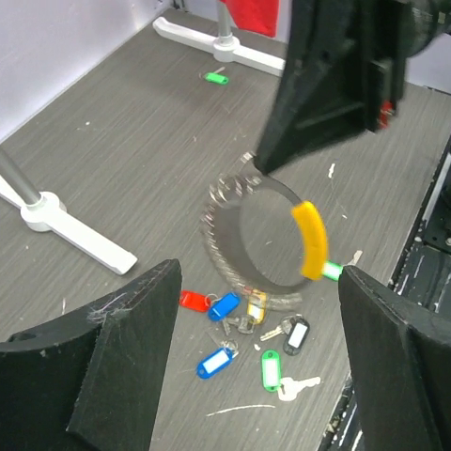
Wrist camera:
Does a push to the left in the image carry the red tag near (194, 301) away from or toward the small metal key near (284, 328)?
(1) away from
(2) toward
(1)

Sweeping across the image from its left edge, which of the red tag near (194, 301) or the small metal key near (284, 328) would the gripper draw level with first?
(1) the small metal key
(2) the red tag
(2)

